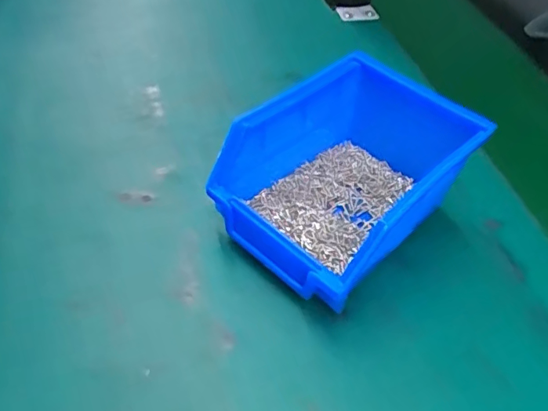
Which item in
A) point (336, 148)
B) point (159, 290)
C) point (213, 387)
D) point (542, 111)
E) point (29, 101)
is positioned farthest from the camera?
point (542, 111)

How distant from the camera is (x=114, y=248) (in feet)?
1.05

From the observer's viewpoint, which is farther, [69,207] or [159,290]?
[69,207]

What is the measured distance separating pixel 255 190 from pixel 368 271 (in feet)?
0.29

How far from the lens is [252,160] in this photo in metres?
0.32

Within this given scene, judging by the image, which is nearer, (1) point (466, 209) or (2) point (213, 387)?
(2) point (213, 387)

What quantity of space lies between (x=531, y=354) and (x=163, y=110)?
12.10 inches

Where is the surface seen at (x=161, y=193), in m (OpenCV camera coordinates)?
(-0.077, -0.008, 0.359)

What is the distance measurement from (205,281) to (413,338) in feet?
0.41

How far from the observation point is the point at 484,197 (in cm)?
36.5

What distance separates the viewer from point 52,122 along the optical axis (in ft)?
1.35

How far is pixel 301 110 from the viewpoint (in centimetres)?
33.2

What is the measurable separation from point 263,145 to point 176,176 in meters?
0.08

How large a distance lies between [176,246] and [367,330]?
0.13 metres

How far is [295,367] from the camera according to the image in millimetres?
274

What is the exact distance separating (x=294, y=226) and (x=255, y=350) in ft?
0.26

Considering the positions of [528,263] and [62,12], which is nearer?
[528,263]

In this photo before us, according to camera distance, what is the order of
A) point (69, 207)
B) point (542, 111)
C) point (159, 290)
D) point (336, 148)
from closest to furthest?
point (159, 290) → point (69, 207) → point (336, 148) → point (542, 111)

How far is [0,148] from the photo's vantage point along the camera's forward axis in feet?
1.25

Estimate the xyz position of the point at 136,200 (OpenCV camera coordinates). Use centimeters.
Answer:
(-9.2, -0.3, 35.1)

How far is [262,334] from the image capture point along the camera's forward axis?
290 millimetres

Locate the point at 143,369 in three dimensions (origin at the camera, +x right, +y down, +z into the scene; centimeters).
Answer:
(-6.7, 8.5, 27.2)

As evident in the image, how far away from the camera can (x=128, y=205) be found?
347 millimetres
